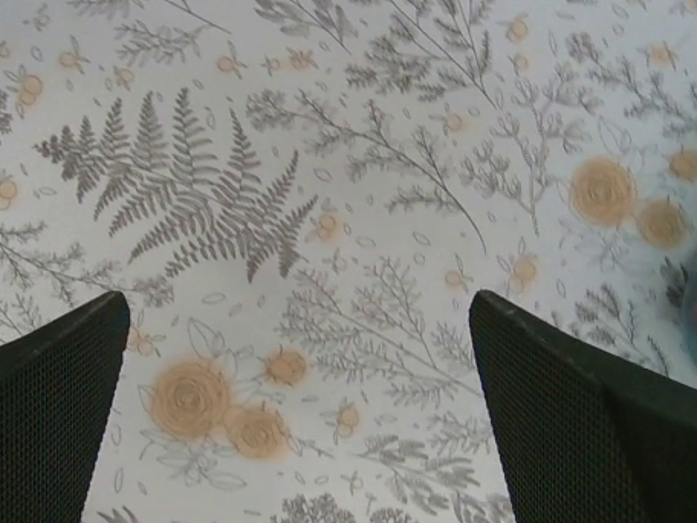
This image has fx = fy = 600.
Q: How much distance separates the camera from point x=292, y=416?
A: 337 mm
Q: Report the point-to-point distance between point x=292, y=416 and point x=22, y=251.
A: 175 mm
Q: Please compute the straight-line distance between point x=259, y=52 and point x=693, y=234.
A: 277 mm
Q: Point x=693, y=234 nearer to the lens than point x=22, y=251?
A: no
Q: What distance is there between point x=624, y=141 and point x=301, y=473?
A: 268 mm
